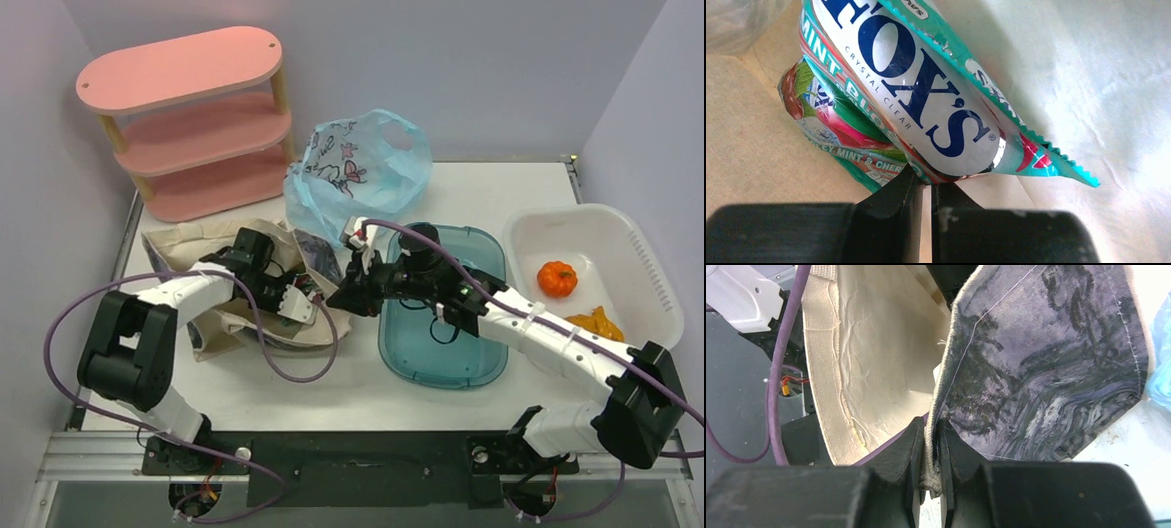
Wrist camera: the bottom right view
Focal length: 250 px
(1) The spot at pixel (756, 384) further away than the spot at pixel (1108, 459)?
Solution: Yes
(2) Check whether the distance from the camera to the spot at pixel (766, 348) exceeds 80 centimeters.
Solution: No
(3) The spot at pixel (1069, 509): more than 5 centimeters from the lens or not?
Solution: No
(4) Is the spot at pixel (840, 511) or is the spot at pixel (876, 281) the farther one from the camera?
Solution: spot at pixel (876, 281)
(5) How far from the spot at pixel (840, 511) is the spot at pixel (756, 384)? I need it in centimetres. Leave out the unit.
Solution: 56.9
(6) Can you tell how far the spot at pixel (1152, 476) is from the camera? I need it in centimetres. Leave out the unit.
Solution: 29.6
